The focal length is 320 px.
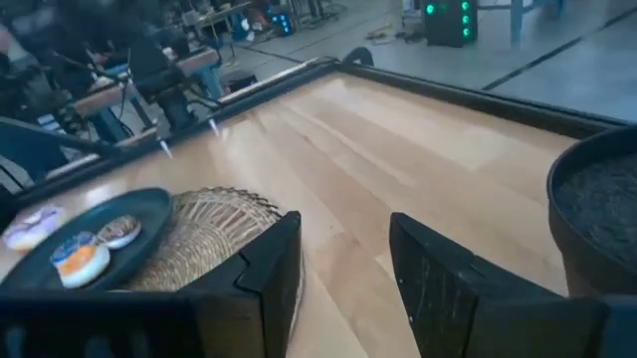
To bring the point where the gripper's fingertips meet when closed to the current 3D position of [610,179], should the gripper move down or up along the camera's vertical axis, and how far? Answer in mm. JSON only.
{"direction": "up", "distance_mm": 19}

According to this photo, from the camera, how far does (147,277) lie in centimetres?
32.5

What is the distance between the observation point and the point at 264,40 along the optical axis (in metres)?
4.32

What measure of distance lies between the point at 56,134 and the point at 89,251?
15.26 inches

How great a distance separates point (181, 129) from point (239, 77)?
2580mm

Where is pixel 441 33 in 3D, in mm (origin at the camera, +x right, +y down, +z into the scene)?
(1053, -1235, 2707)

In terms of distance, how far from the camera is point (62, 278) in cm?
33.2

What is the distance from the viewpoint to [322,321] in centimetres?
23.6

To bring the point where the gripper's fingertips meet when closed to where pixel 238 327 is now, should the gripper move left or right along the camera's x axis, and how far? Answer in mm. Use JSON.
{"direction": "left", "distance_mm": 22}

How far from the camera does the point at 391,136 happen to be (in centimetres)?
43.4

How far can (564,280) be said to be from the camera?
0.682ft

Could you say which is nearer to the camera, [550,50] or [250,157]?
[250,157]

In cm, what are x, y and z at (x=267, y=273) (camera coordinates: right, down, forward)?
(-1.0, 1.9, 6.6)

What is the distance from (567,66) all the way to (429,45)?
4.195 feet

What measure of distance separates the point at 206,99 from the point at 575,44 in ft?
8.01

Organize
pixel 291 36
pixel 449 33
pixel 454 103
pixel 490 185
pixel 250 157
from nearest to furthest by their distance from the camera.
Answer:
pixel 490 185 → pixel 454 103 → pixel 250 157 → pixel 449 33 → pixel 291 36

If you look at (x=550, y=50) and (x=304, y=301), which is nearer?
(x=304, y=301)

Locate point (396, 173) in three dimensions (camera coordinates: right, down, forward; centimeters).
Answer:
(9.0, -0.7, 36.2)

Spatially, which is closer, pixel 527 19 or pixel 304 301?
pixel 304 301

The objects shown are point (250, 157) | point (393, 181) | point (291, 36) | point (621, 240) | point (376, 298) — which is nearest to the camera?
point (621, 240)

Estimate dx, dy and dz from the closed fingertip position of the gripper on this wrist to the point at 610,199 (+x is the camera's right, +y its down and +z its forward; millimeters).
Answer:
(130, -9, 44)

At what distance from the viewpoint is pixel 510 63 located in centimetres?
211.8

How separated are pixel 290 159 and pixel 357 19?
409.4cm

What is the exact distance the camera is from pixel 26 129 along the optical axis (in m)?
0.57

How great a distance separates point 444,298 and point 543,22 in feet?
10.92

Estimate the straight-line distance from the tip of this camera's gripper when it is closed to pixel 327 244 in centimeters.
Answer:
19.7

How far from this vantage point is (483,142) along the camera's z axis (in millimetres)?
360
